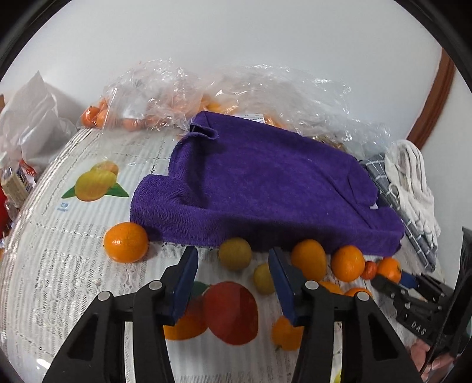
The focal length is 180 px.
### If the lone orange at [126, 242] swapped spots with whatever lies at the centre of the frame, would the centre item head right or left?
Left

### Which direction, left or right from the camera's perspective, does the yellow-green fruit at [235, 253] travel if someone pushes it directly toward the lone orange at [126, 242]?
Left

